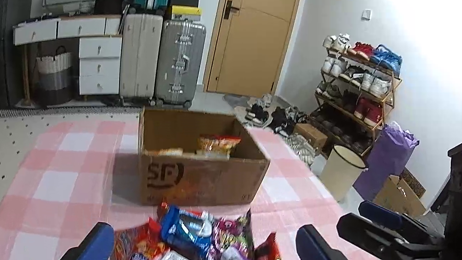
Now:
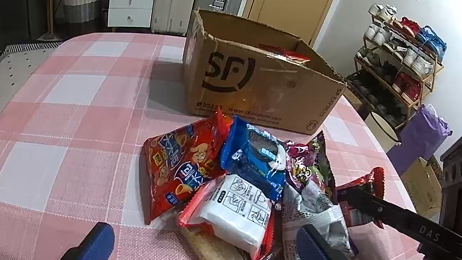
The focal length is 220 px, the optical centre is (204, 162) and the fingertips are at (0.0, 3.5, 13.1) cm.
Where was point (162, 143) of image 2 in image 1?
[121, 238]
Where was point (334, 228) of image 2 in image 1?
out of view
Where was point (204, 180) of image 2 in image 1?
out of view
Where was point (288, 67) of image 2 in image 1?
[210, 163]
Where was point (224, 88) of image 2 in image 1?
[165, 185]
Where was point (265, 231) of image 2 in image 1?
out of view
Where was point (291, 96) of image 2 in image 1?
[220, 181]
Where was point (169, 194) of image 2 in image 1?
out of view
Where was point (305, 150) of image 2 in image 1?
[232, 225]
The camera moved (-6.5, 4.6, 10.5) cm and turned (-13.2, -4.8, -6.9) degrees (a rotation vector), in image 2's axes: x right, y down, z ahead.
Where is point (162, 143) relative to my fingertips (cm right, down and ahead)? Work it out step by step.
Same point in image 1: (121, 238)
Lens distortion: too large to triangulate
Estimated depth ~ 21.5 cm
Right of the camera = (x - centre x) * depth / focal length = (162 - 204) * 21.5 / 220 = -4.1 cm
Down from the camera = (y - centre y) * depth / focal length = (143 - 162) * 21.5 / 220 = -1.9 cm
Offset = (right, down, depth) - fingertips = (-4.1, -1.9, 21.5) - (0.0, 3.5, 13.1) = (-4.1, -5.4, 8.4) cm
Would closing now pinch that exact spot? no
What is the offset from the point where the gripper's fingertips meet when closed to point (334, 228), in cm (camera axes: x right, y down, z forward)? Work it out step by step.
Same point in image 1: out of view, so can't triangulate
Estimated depth ~ 17.3 cm
Right of the camera ~ 12.2 cm
Down from the camera ~ 6.2 cm
Offset = (right, down, depth) - fingertips = (12.2, 6.2, 17.3) - (0.0, 3.5, 13.1) = (12.2, 2.7, 4.2) cm
Would closing now pinch that exact spot? no
